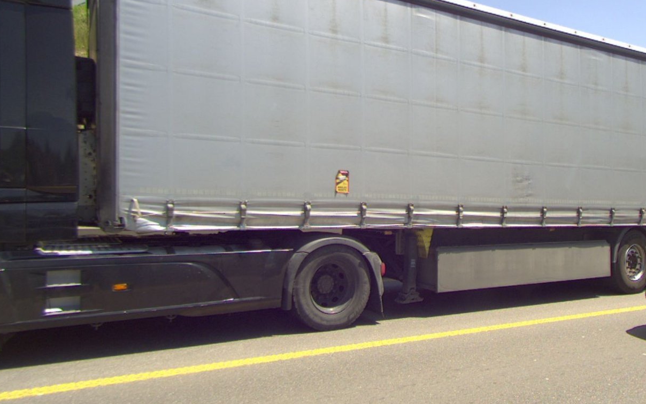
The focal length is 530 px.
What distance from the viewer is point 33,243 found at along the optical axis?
4803 millimetres

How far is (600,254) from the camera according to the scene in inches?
320

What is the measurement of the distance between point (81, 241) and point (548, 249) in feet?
20.2

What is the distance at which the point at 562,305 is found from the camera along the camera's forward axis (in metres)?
7.15

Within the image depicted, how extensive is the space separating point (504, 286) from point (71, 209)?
656 centimetres

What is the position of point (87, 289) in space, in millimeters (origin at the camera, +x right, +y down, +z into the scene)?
(-2387, 861, 5666)

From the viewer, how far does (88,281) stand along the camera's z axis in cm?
574

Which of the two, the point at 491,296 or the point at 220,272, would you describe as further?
the point at 491,296

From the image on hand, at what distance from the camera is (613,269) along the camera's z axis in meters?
8.25

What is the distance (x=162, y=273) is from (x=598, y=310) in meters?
5.52

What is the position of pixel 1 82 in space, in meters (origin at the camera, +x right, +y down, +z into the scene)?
(-2.61, -0.95, 4.61)

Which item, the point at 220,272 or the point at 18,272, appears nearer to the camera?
the point at 18,272

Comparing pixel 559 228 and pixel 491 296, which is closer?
pixel 491 296

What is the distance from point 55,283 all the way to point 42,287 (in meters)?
0.11

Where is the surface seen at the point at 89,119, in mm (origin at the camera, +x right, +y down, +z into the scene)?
(-2069, -707, 4951)

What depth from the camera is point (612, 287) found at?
874 centimetres

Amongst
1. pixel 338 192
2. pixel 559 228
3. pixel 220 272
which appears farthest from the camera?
pixel 559 228

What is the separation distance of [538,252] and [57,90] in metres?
6.32

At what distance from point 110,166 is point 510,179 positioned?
5016 millimetres

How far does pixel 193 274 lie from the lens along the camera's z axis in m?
5.32

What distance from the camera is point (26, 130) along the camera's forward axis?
4696 millimetres

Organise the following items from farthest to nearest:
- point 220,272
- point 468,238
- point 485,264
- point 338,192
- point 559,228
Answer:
point 559,228
point 468,238
point 485,264
point 338,192
point 220,272

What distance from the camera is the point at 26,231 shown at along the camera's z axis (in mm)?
5297
